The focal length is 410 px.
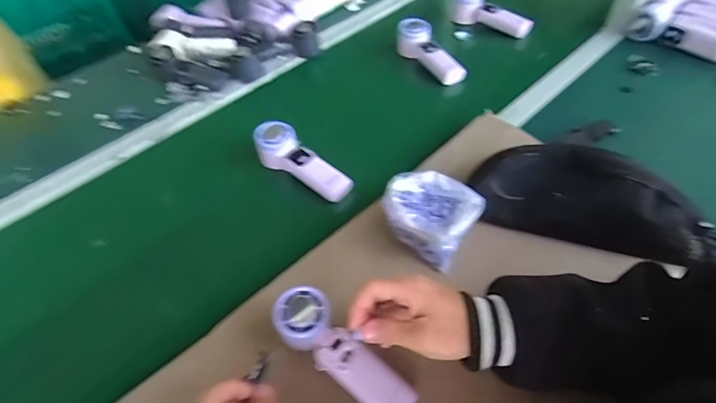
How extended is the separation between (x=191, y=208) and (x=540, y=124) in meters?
0.695

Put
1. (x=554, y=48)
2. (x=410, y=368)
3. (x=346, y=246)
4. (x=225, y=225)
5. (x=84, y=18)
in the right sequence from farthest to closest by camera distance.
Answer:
(x=554, y=48) > (x=84, y=18) > (x=225, y=225) > (x=346, y=246) > (x=410, y=368)

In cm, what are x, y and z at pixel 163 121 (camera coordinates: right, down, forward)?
(-35.2, -14.6, 74.6)

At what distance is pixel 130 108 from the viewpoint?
77.5 centimetres

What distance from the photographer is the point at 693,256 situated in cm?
47.3

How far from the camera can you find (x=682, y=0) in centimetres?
79.7

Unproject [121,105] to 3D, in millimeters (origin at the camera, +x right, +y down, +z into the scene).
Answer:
(-450, -183, 783)

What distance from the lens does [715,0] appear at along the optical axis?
2.616 ft

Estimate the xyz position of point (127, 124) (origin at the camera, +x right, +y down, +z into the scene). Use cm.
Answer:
(-41.9, -14.1, 75.0)

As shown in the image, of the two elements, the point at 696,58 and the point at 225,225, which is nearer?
the point at 225,225

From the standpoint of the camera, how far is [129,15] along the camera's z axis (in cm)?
146.6

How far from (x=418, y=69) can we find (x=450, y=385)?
0.584 m

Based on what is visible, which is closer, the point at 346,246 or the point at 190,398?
the point at 190,398

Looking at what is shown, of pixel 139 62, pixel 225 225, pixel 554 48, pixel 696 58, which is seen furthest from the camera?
pixel 554 48

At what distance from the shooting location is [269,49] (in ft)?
2.659

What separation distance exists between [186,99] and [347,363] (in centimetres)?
60.4

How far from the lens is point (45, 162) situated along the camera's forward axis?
2.259 ft

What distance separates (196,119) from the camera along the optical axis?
72.9 cm

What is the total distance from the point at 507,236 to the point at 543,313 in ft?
0.574

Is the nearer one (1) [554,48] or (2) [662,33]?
(2) [662,33]

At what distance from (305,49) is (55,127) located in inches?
19.16

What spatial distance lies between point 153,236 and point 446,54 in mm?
582

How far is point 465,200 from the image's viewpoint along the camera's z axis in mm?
503
